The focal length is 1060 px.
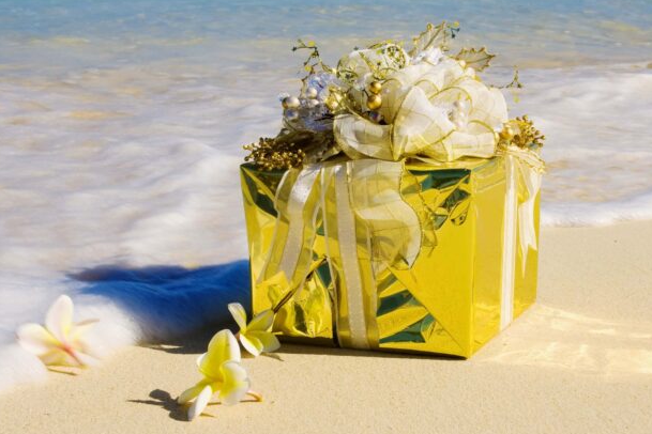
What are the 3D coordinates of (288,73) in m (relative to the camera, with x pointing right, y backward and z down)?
(-0.22, -6.23, -0.84)

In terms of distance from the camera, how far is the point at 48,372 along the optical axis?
6.94 ft

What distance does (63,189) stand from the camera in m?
3.53

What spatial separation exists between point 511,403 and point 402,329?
277 millimetres

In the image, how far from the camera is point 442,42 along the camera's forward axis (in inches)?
86.4

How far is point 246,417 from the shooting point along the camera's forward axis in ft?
6.28

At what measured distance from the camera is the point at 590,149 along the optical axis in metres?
4.24

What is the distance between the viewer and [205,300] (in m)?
2.47

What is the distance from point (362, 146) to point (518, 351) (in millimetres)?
560

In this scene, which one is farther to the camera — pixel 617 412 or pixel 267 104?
pixel 267 104

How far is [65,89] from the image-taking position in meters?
5.64

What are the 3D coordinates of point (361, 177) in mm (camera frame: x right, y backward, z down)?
(66, -1973, -73)

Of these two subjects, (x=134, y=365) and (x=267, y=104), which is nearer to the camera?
(x=134, y=365)

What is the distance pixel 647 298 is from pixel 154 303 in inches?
45.7

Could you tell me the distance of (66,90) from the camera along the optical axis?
560 centimetres

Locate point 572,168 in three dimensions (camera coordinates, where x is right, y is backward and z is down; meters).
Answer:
(0.92, -3.92, -0.18)

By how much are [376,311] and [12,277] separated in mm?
1050

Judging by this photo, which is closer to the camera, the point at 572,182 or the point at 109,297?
the point at 109,297

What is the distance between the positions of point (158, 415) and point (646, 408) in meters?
0.89

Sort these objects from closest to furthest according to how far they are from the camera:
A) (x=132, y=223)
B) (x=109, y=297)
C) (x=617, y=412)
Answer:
(x=617, y=412), (x=109, y=297), (x=132, y=223)

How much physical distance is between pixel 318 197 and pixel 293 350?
36 cm

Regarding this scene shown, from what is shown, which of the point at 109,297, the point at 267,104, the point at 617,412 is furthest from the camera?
the point at 267,104

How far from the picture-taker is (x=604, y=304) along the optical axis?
2470 mm
